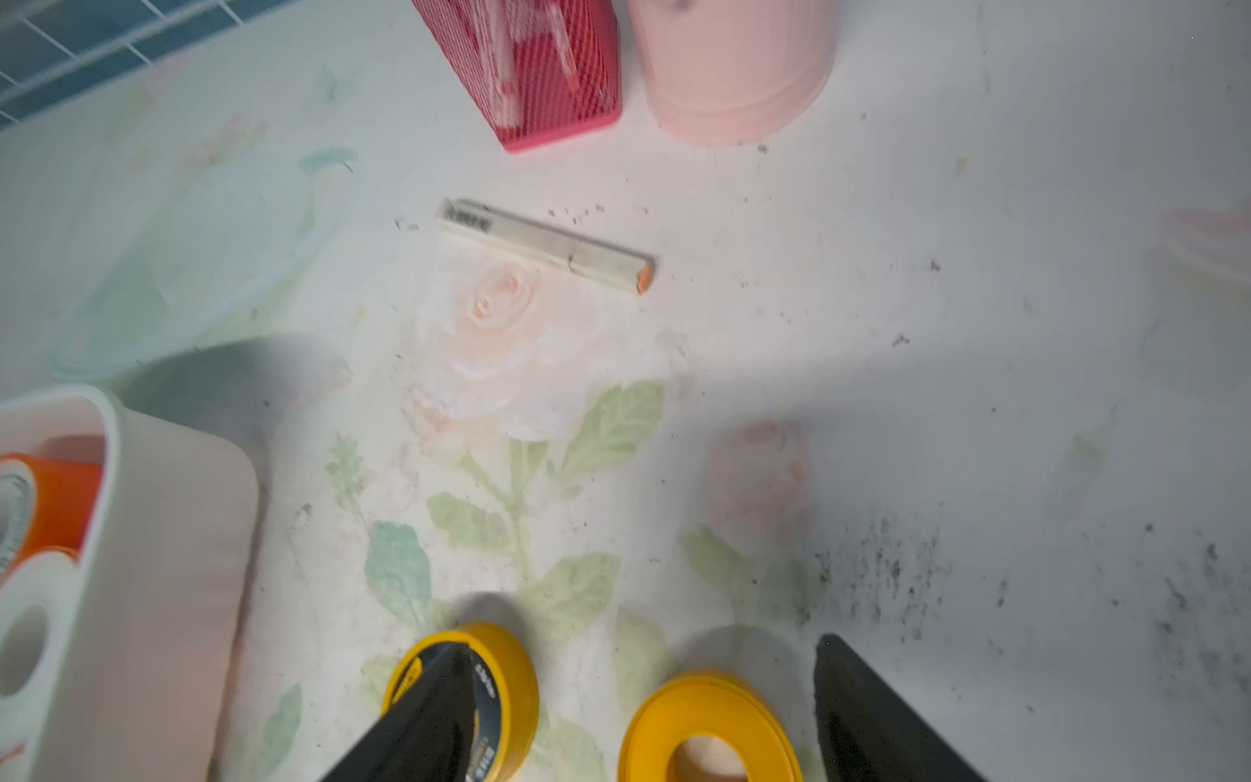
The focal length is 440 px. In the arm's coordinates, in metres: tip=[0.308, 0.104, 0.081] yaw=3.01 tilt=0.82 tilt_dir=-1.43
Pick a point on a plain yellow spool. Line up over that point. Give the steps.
Plain yellow spool: at (711, 727)
Where the gripper would land: (688, 618)
Offset right in the picture ~ 0.008 m
Offset up in the picture ~ -0.028 m
Picture right, in the arm's axes = (cos(yaw), sin(yaw)) = (cos(3.01), sin(3.01)) = (-0.991, 0.131)
Picture up, in the arm's axes = (-sin(yaw), cos(yaw)) = (-0.131, -0.991)
Move = offset right * picture right + offset up * picture up = 0.008 * (-0.991, 0.131) + (-0.028) * (-0.131, -0.991) = (-0.004, 0.029) m
Goal = tip + move = (0.308, 0.104) + (-0.004, 0.029) = (0.304, 0.133) m
Distance to move = sqrt((-0.004)**2 + 0.029**2) = 0.029 m
Already lined up (within 0.02 m)? 0.029 >= 0.02, so no
